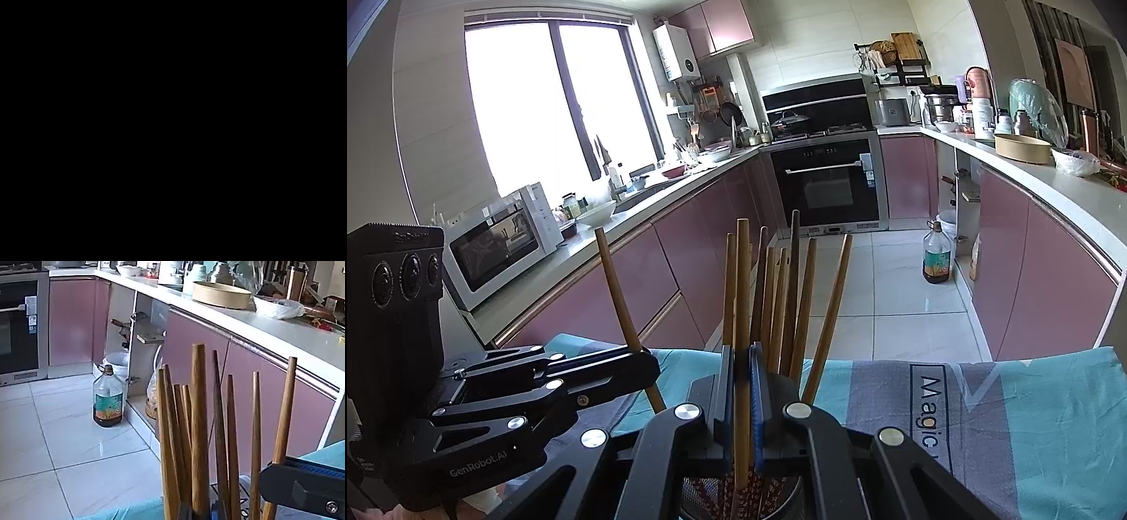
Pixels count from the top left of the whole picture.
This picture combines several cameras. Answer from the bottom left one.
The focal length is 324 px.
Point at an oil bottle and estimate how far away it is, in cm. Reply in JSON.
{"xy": [107, 401], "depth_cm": 162.0}
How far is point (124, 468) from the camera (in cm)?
142.4
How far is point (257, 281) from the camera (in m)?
1.461
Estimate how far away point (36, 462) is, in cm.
134.1
